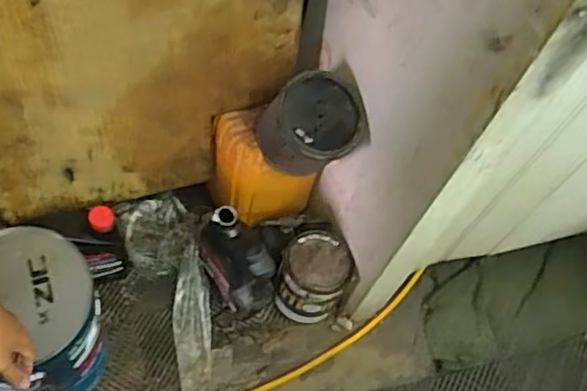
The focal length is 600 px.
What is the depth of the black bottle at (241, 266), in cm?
143.0
